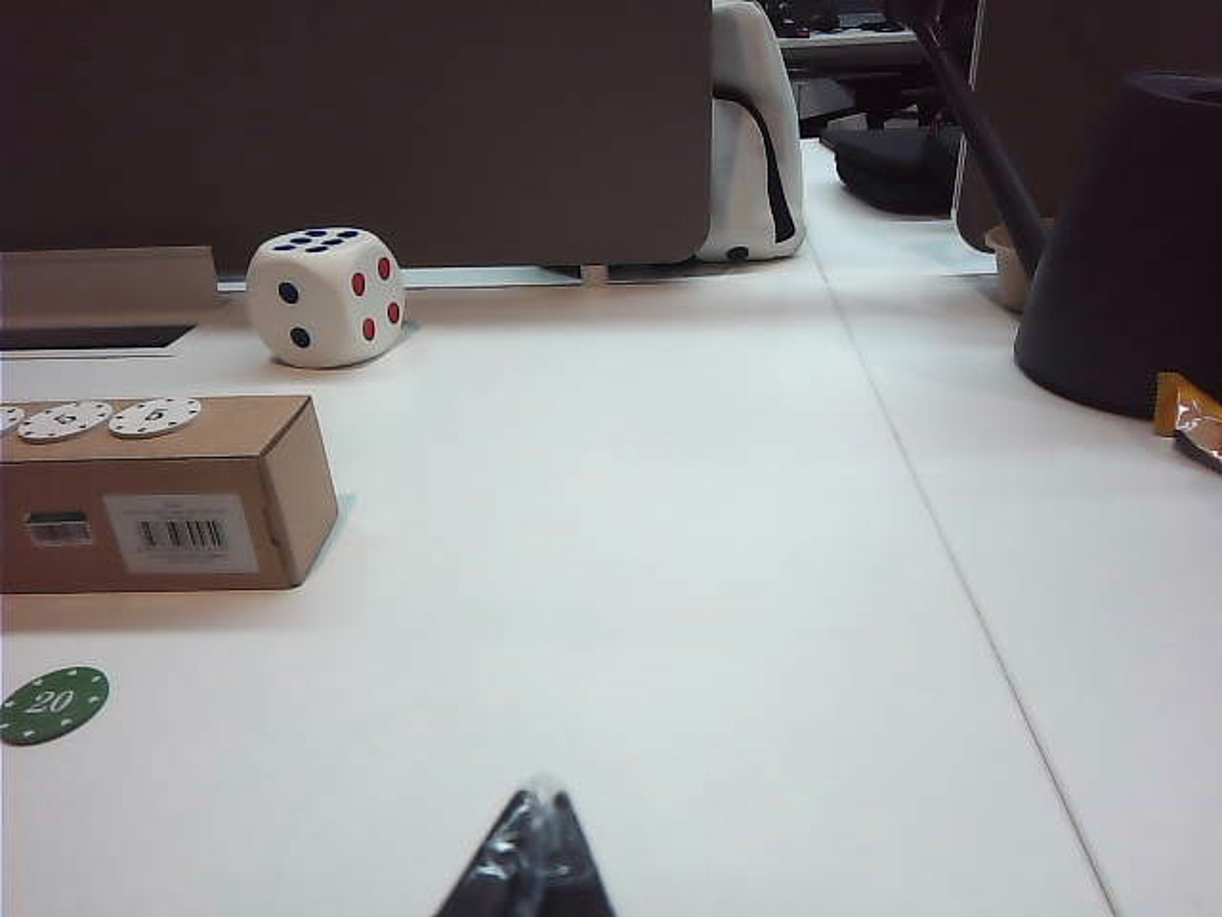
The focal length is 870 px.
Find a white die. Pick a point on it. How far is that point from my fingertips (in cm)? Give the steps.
Where the fingertips would meet: at (540, 793), depth: about 9.6 cm
White die: at (327, 295), depth: about 59.0 cm
Forward = object depth - fingertip depth = 59.0 - 9.6 = 49.4 cm
Right of the fingertips: about -19.1 cm
Down from the fingertips: about -14.6 cm
Distance = sqrt(forward^2 + right^2 + down^2) = sqrt(49.4^2 + (-19.1)^2 + (-14.6)^2) = 54.9 cm
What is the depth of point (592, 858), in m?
0.261
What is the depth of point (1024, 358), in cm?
56.1
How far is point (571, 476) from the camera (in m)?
0.468
